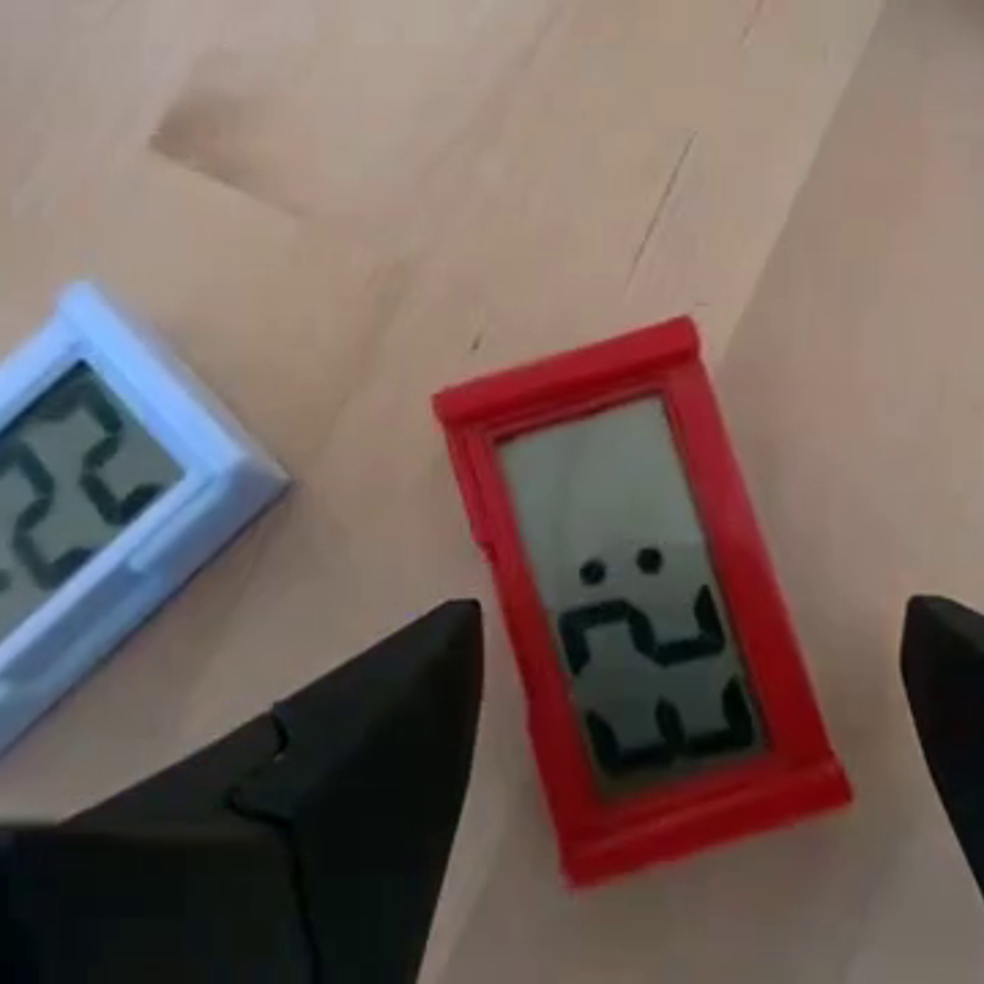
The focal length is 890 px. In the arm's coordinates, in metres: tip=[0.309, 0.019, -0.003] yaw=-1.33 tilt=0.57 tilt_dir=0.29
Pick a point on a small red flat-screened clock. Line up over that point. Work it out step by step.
Small red flat-screened clock: pixel (638, 594)
Where the gripper would land: (704, 637)
Offset right in the image ≈ -0.008 m
Offset up in the image ≈ 0.005 m
Image right, in the arm's axes = (cos(yaw), sin(yaw)) = (cos(-1.33), sin(-1.33)) = (0.238, -0.971)
Image up, in the arm's axes = (-sin(yaw), cos(yaw)) = (0.971, 0.238)
Move = offset right * image right + offset up * image up = -0.008 * (0.238, -0.971) + 0.005 * (0.971, 0.238) = (0.003, 0.009) m
Goal = tip + move = (0.309, 0.019) + (0.003, 0.009) = (0.312, 0.028) m
Distance to move = sqrt(0.003^2 + 0.009^2) = 0.009 m
Already lined up (within 0.02 m)? 0.009 < 0.02, so yes
